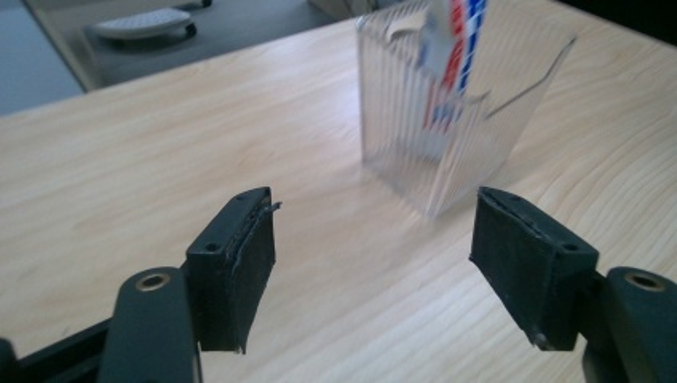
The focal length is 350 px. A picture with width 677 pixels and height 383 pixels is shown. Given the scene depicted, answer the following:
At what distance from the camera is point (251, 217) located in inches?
3.38

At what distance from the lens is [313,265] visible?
0.228 m

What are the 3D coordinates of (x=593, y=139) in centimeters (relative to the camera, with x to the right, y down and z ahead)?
(22.8, -4.6, 30.4)

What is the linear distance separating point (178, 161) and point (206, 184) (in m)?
0.040

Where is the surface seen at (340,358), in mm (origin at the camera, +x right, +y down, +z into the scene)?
(2, 93, 191)

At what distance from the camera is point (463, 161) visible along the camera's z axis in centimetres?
21.6

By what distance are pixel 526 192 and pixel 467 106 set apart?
133 millimetres

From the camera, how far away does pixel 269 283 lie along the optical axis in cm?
22.1

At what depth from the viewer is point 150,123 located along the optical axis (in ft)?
1.074

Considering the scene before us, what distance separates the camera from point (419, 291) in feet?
0.708

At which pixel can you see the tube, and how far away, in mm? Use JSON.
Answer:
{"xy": [451, 66], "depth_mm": 238}

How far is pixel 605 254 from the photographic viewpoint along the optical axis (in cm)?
23.0

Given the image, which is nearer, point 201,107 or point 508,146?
point 508,146

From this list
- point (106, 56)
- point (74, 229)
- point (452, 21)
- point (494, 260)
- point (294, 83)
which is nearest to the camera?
point (494, 260)

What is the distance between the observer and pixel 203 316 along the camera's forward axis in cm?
7.1

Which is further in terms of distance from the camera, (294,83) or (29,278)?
(294,83)

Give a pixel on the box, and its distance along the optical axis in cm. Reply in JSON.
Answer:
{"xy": [447, 120], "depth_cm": 18.4}

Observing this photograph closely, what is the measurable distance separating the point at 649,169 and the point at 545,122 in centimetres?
8.7

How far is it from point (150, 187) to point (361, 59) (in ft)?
0.626
